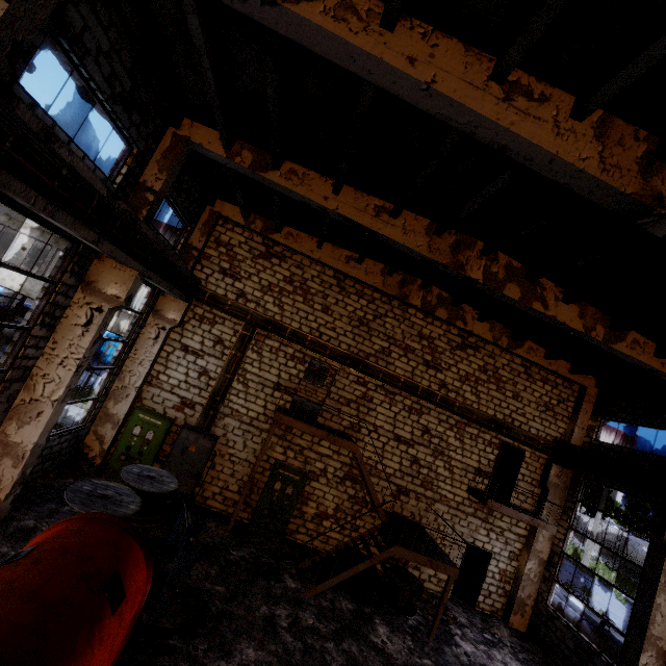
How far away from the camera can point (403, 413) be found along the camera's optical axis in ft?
44.4

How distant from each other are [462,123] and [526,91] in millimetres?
962

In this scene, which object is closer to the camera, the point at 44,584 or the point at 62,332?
the point at 44,584

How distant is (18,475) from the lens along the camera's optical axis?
734 cm

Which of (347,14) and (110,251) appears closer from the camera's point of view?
(347,14)

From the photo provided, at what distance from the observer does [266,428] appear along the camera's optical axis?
12.7 m

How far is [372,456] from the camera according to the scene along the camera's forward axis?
13.2 metres

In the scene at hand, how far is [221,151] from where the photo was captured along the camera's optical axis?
8633 millimetres

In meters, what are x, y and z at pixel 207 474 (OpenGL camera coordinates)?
(-4.54, -5.10, -12.05)

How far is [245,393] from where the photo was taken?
12.7 m

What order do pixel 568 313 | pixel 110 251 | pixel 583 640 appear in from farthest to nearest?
pixel 583 640 > pixel 568 313 > pixel 110 251

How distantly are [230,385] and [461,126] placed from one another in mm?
10826

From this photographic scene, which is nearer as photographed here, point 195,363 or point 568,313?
point 568,313

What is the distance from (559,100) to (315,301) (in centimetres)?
967

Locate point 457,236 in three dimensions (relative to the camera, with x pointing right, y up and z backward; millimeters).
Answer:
(3516, 2721, -9414)

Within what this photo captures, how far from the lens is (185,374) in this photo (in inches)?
490

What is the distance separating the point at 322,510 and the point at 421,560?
4.07 meters

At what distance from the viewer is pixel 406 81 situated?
4.67m

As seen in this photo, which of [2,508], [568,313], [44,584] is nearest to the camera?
[44,584]

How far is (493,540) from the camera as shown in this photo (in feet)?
44.7

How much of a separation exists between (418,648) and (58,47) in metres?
15.6

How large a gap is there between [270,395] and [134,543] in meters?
7.28

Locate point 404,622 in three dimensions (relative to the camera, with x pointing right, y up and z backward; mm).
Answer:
(2223, -9036, -10383)
